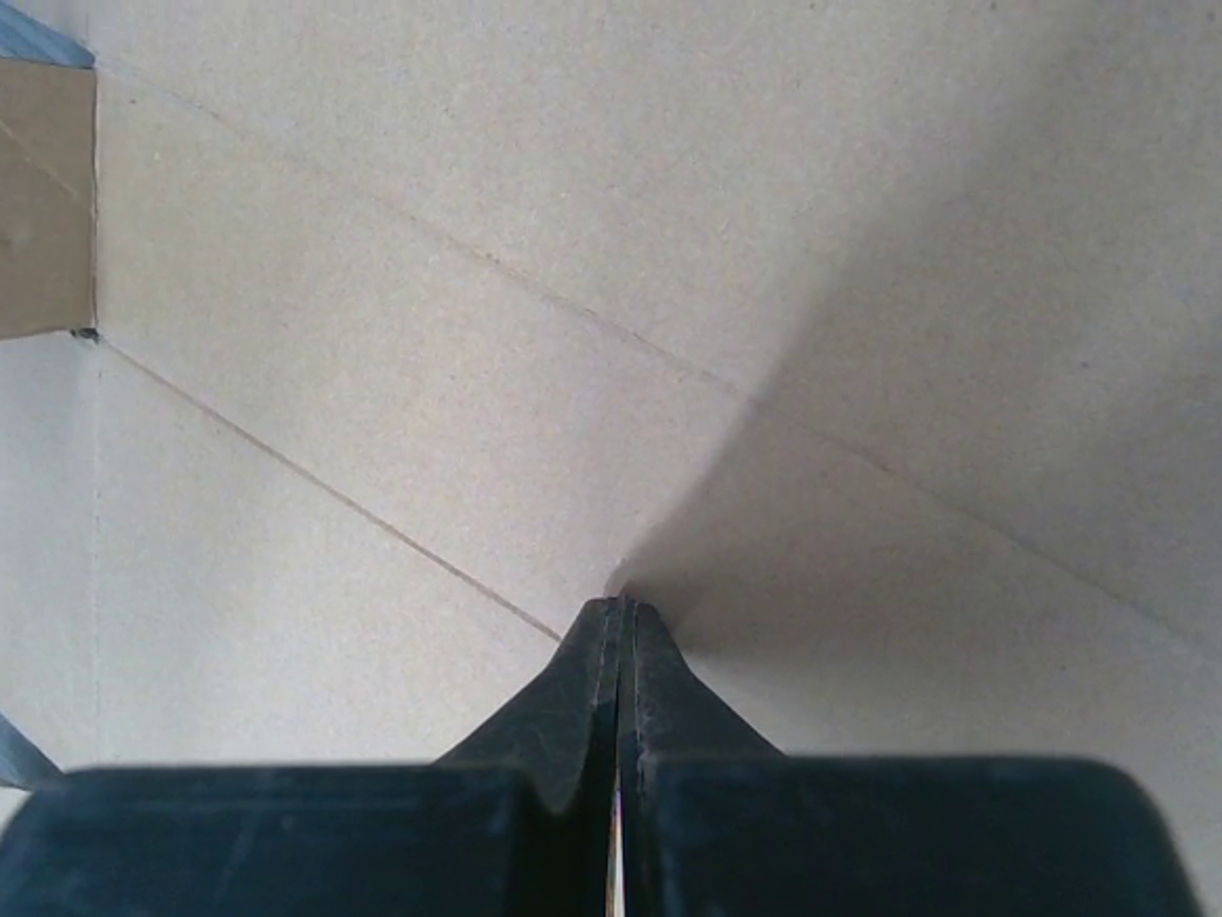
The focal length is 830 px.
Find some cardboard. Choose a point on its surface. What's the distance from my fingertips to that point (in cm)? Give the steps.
Where the fingertips would meet: pixel (616, 613), depth ~ 14.9 cm
Cardboard: pixel (30, 110), depth ~ 15.7 cm
Forward = object depth - fingertip depth = 15.7 - 14.9 = 0.8 cm
Right of the fingertips ~ -11.3 cm
Down from the fingertips ~ -9.5 cm
Total distance = sqrt(forward**2 + right**2 + down**2) = sqrt(0.8**2 + (-11.3)**2 + (-9.5)**2) = 14.8 cm
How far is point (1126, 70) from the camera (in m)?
0.091
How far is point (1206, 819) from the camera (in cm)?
11.5
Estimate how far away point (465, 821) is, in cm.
3.4
